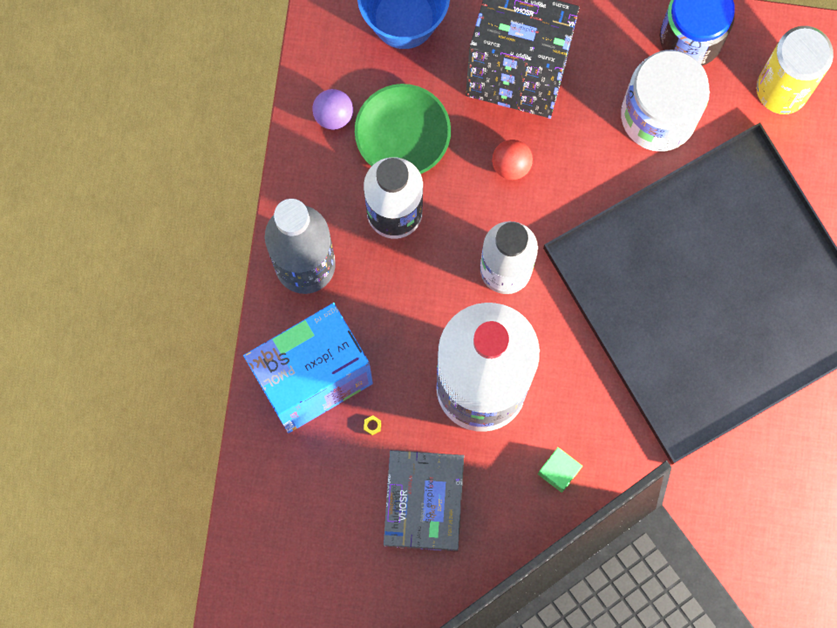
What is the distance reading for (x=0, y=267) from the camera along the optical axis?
295.2cm

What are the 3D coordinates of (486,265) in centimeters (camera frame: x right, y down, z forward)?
(6.5, -4.6, 204.1)

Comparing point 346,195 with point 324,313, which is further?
point 346,195

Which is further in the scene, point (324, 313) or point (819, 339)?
point (819, 339)

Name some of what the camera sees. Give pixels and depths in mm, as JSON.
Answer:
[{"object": "jar", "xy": [697, 27], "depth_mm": 2070}, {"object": "can", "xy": [794, 69], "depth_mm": 2026}]

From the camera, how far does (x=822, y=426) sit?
210.6cm

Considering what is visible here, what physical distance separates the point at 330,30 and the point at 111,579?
1009mm

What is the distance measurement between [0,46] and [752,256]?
130.0cm

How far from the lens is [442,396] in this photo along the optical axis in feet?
6.641

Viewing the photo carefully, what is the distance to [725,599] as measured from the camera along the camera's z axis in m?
2.067

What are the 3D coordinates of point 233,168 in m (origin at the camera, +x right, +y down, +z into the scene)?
(-0.255, -0.200, 2.974)

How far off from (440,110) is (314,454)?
1.191 feet

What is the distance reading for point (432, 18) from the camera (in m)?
2.168

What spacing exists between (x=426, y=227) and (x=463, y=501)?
10.76 inches

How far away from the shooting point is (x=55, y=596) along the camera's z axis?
9.447 feet

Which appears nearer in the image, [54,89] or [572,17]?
[572,17]

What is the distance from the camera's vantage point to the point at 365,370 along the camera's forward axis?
199.8 centimetres

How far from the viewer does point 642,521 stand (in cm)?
208.0
